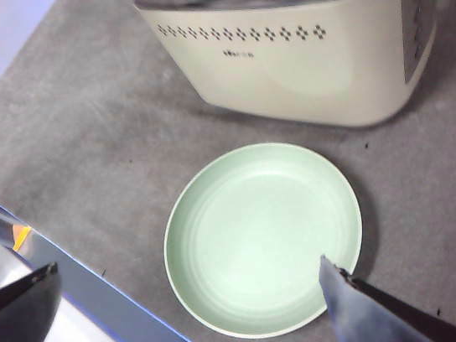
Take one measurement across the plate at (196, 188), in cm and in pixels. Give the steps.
Actual size ≈ 20.0 cm
Opposite edges: (202, 323), (321, 155)
Size in pixels = √((321 - 202)² + (323 - 155)²) = 206 px
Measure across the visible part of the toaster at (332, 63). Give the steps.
Actual size ≈ 24.4 cm
Opposite edges: (176, 63), (426, 63)
Size in pixels = 426 - 176 = 250 px
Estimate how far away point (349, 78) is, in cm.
31.4
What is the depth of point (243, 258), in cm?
39.0
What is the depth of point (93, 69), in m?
0.67
